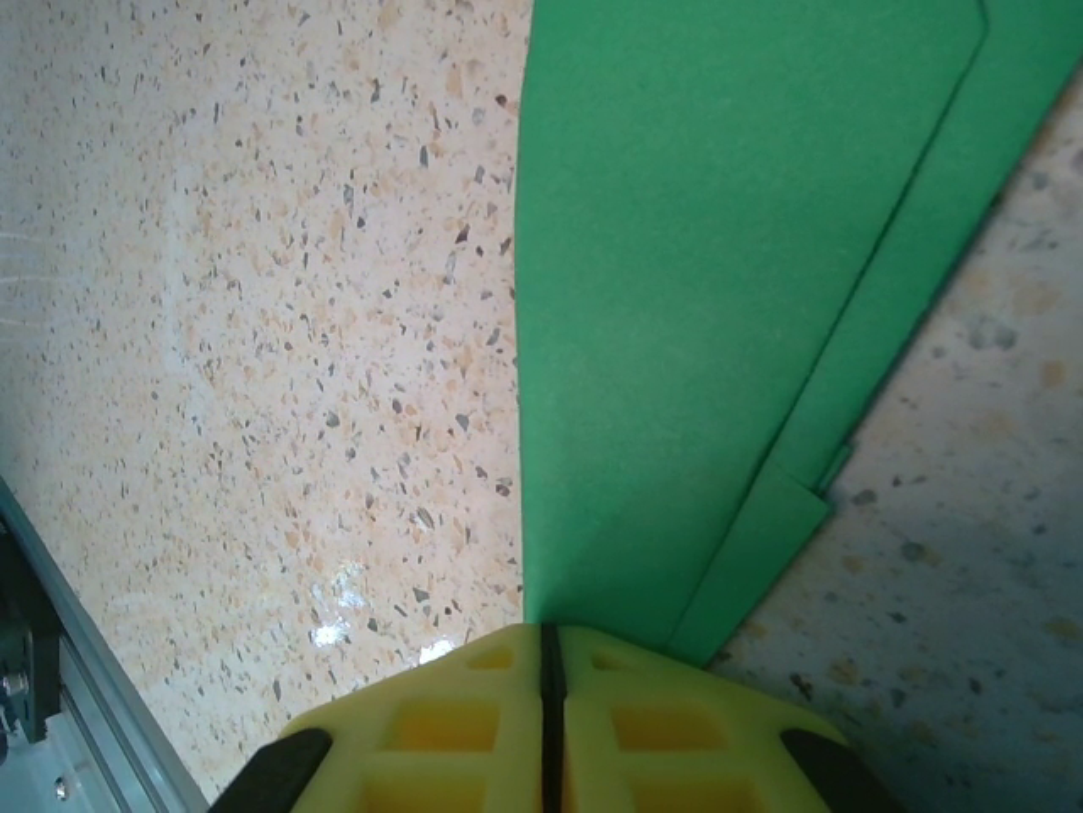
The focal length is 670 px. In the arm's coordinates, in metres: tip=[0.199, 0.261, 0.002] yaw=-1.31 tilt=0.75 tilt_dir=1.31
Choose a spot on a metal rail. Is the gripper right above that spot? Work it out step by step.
Metal rail: pixel (105, 698)
Going straight down, the gripper lands at: (564, 653)
Error right in the picture: about -0.223 m
Error up in the picture: about -0.090 m
Picture right, in the arm's axes = (cos(yaw), sin(yaw)) = (cos(-1.31), sin(-1.31)) = (0.258, -0.966)
Picture up, in the arm's axes = (-sin(yaw), cos(yaw)) = (0.966, 0.258)
Move = error right * picture right + error up * picture up = -0.223 * (0.258, -0.966) + (-0.090) * (0.966, 0.258) = (-0.144, 0.192) m
Target = tip + move = (0.199, 0.261) + (-0.144, 0.192) = (0.055, 0.453) m
Distance to move = sqrt((-0.144)^2 + 0.192^2) = 0.240 m
Lined up (within 0.02 m)? 0.240 >= 0.02, so no
